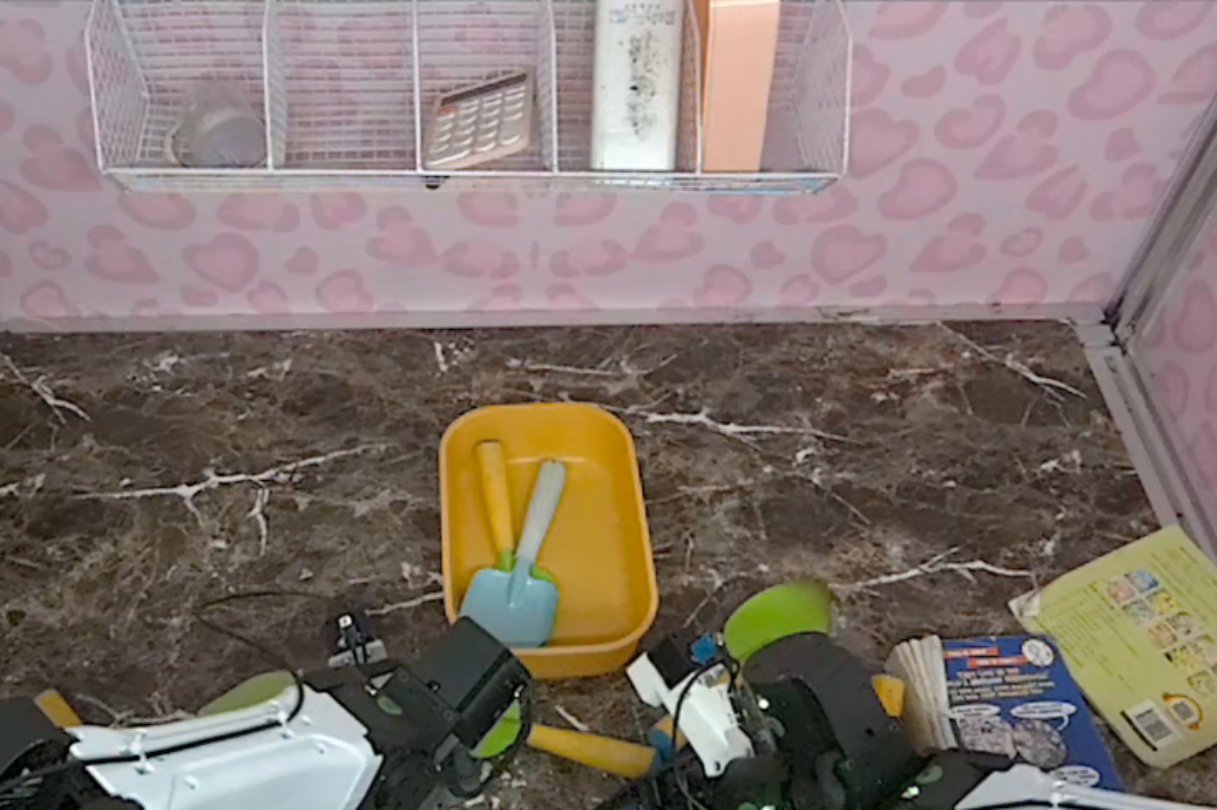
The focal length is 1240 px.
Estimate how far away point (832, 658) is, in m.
0.71
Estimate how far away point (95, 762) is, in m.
0.50
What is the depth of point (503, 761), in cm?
93.6
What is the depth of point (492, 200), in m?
1.17
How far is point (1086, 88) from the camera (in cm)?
108.6
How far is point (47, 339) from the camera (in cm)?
123.3
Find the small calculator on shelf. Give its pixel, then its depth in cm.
(483, 123), 96.0 cm
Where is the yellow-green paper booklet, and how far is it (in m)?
(1149, 631), 1.005 m
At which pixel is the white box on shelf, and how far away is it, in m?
(638, 30), 0.936 m
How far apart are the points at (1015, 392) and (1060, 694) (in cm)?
33.5
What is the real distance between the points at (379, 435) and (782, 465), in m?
0.37
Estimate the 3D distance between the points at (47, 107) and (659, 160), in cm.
53.1
